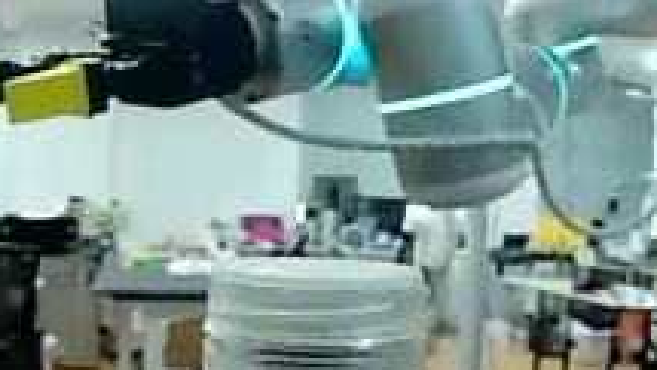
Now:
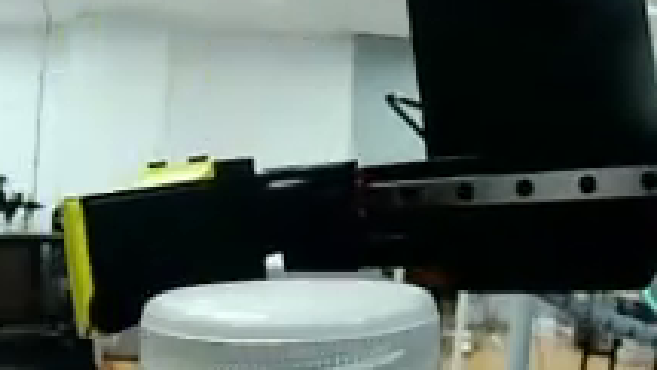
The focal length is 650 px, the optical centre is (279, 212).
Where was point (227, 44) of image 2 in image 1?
hidden
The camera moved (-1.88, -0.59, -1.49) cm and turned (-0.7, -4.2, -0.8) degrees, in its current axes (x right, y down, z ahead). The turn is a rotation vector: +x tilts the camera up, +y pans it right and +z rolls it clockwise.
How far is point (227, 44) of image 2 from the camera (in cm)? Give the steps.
Same point in image 1: hidden, so can't triangulate
Estimated depth ≈ 362.8 cm
